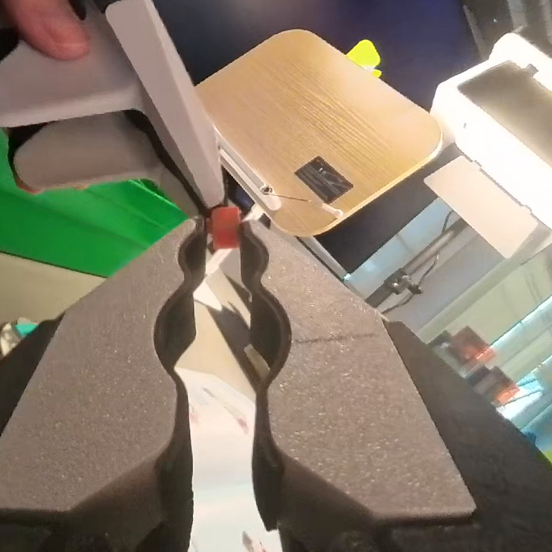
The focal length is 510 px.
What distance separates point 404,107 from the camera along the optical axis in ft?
2.20

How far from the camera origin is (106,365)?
8.4 cm

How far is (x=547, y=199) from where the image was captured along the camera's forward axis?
0.67 m

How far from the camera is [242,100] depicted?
0.74 metres

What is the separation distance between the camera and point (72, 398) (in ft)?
0.26

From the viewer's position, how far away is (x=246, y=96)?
740 millimetres

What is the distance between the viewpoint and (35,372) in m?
0.08
